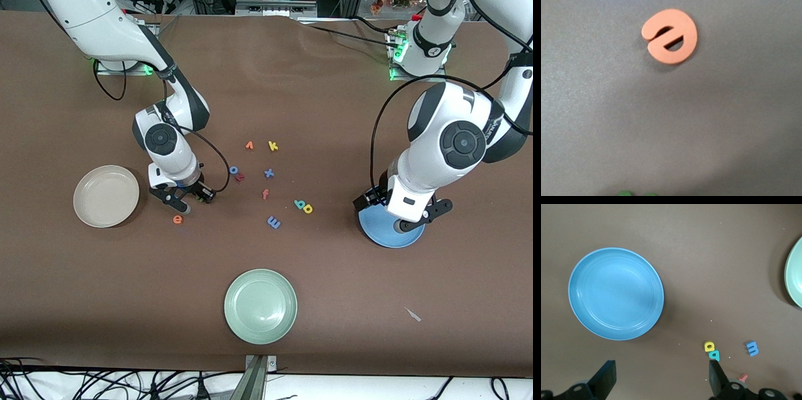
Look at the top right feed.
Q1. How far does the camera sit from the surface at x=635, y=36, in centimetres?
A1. 14.6 cm

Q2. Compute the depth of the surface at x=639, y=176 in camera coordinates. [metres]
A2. 0.150 m

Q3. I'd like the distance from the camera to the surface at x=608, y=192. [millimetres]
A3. 151 mm

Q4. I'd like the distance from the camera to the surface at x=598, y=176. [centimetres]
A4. 15.0 cm

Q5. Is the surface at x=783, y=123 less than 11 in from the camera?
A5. yes

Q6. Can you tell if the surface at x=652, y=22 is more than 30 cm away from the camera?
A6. no

